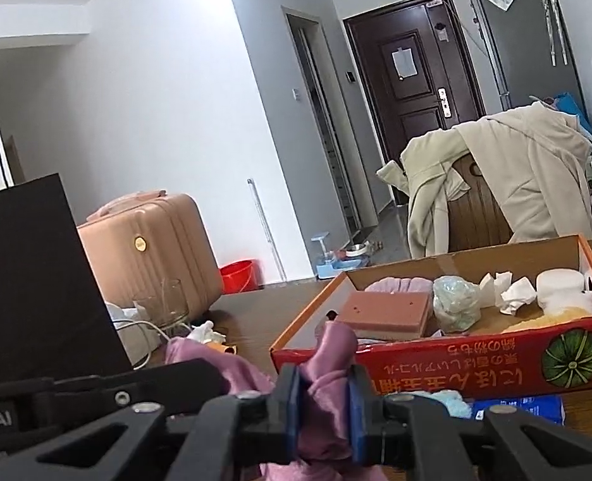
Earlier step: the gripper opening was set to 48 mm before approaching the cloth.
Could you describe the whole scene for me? A dark gripper is in the foreground with a pinkish-purple cloth, facing a table that holds an open cardboard box of assorted items. A peach-coloured suitcase stands to the left, and a beige garment hangs over a chair to the right. Behind them are pale walls, a doorway and a dark door with a paper on it.
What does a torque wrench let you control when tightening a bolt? How much torque is applied
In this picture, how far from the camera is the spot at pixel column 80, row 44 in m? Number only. 3.37
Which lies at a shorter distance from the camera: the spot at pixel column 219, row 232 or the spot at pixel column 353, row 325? spot at pixel column 353, row 325
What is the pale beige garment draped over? A wooden chair
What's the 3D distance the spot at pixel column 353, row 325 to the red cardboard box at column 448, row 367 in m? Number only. 0.15
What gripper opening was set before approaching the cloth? 48 mm
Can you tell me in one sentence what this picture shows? A robot gripper holds a pinkish-purple cloth above a table, with an open box of assorted items and a suitcase in the room behind it.
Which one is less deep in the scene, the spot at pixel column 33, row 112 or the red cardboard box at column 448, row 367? red cardboard box at column 448, row 367
